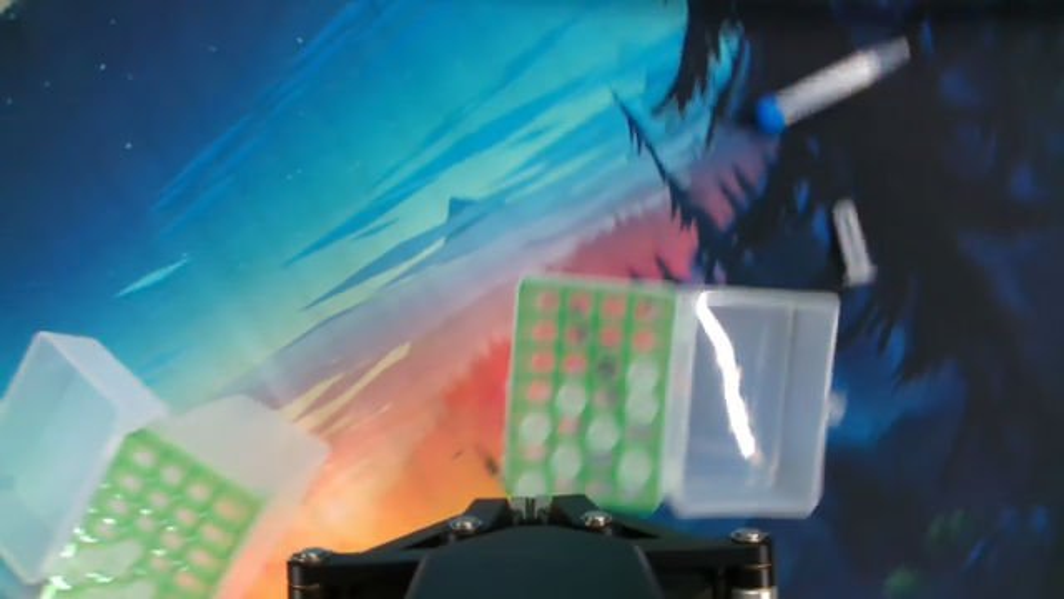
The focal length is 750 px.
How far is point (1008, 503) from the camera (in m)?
0.527
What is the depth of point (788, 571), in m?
0.542
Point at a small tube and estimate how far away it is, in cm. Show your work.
Position in the image: (833, 84)
Endpoints: (758, 122), (908, 47)
Apparent span = √((908 − 758)² + (122 − 47)²) = 168 px
Real span ≈ 11.1 cm
Depth = focal length × real span ÷ apparent span = 750 × 11.1 ÷ 168 = 49.6 cm
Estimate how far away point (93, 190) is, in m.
0.551
